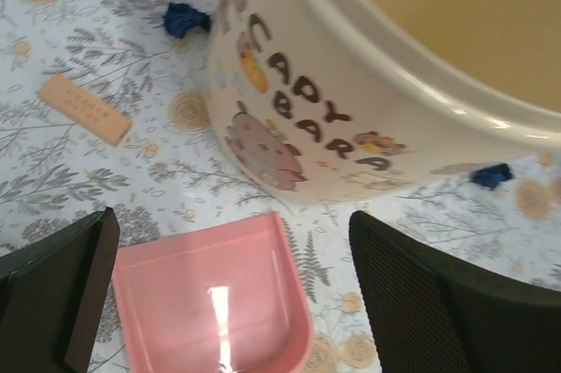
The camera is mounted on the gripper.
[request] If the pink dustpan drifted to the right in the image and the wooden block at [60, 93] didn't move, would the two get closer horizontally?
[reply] No
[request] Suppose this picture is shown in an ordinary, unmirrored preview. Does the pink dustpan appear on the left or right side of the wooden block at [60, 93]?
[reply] Right
